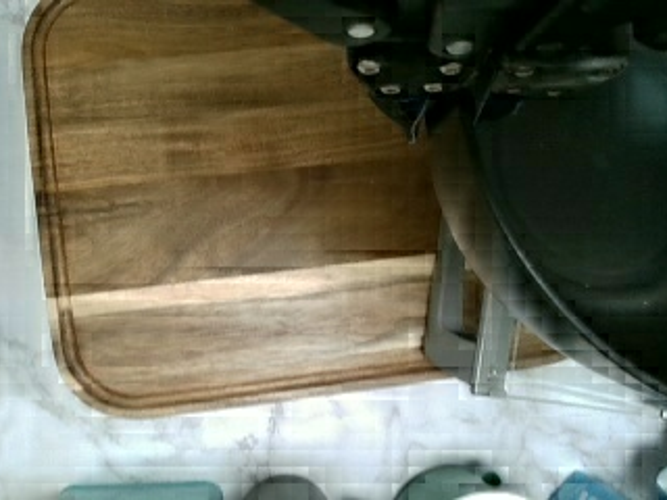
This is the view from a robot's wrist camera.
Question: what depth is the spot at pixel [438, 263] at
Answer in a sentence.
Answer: Looking through the camera, the spot at pixel [438, 263] is about 0.450 m away.

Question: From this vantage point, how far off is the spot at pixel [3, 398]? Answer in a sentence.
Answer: The camera's distance to the spot at pixel [3, 398] comes out to 0.443 m.

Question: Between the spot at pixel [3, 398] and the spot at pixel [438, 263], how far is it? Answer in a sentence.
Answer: The distance of the spot at pixel [438, 263] from the spot at pixel [3, 398] is about 0.318 m.

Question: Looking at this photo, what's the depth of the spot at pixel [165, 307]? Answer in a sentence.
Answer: The z-distance from the camera to the spot at pixel [165, 307] is 0.441 m.

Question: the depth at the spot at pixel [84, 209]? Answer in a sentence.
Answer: From the viewpoint of this photo, the spot at pixel [84, 209] is 0.438 m away.

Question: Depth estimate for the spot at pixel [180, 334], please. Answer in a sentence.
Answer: The distance from the camera to the spot at pixel [180, 334] is 0.441 m.

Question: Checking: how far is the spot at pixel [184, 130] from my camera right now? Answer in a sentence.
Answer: Seen from the camera, the spot at pixel [184, 130] lies at a depth of 0.449 m.

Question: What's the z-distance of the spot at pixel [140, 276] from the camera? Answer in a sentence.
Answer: The photo places the spot at pixel [140, 276] at a depth of 0.440 m.

